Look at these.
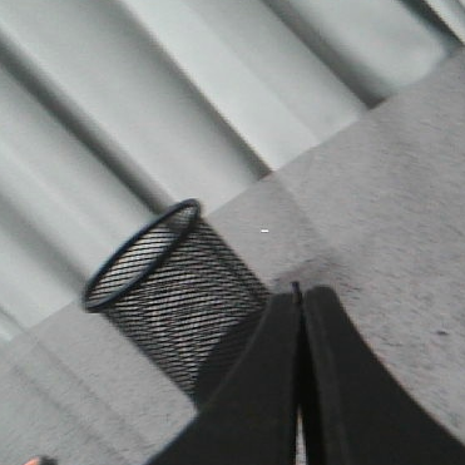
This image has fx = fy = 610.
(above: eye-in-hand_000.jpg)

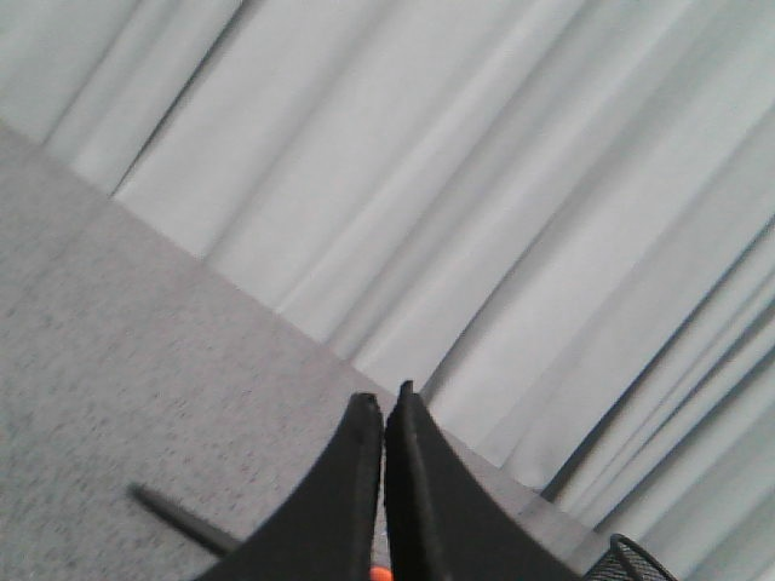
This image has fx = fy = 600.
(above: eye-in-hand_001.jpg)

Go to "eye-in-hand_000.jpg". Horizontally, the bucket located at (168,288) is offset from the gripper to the left.
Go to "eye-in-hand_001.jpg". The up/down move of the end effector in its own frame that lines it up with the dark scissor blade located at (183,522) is 14.8 cm down.
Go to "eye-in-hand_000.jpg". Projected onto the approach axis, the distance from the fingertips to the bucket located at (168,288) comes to 19.0 cm.
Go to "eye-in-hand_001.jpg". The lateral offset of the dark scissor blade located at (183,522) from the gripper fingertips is 9.8 cm left.
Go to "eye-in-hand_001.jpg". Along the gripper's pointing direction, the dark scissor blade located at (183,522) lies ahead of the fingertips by 13.5 cm.
